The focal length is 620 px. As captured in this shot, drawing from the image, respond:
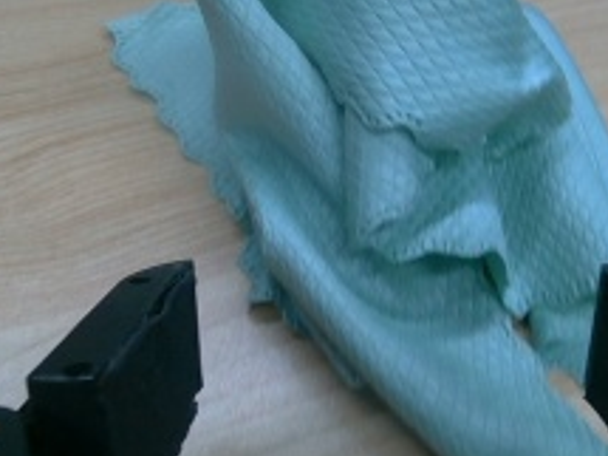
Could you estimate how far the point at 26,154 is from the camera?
6.33 inches

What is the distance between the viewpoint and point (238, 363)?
13.1 centimetres

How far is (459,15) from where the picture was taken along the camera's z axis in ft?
0.373

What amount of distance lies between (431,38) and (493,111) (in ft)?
0.061

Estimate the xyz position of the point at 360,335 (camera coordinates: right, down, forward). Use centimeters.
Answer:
(1.1, 2.1, 11.8)

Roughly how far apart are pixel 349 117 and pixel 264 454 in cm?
6.8

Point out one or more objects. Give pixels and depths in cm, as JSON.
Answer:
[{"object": "cloth", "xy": [414, 213], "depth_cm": 12.5}]

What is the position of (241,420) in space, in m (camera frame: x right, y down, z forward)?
(-0.013, 0.039, 0.124)

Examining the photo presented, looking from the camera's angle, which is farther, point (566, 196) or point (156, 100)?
point (156, 100)

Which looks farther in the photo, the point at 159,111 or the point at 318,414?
the point at 159,111

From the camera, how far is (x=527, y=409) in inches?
4.62

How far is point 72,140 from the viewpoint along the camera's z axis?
0.165 meters

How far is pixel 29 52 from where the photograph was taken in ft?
0.600

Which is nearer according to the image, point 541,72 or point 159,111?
point 541,72

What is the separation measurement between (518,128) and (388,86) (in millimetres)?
39

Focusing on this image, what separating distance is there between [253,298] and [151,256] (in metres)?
0.028

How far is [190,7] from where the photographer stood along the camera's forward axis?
198 millimetres

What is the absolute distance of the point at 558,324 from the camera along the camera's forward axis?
0.131 metres
